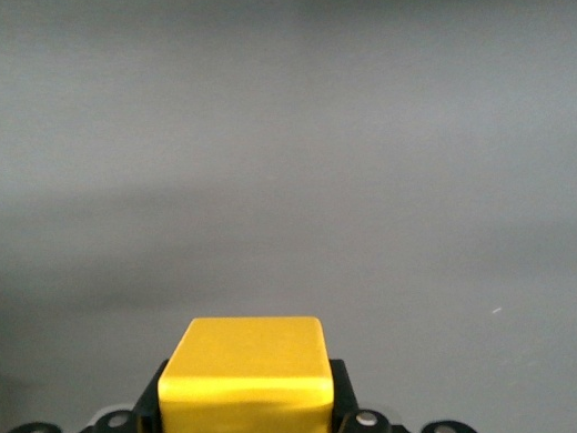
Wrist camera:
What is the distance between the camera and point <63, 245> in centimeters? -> 44.2
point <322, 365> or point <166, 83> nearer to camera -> point <322, 365>
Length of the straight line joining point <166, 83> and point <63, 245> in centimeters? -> 20.2
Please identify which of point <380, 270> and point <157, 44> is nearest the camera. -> point <157, 44>
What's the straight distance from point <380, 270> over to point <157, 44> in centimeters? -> 30.9
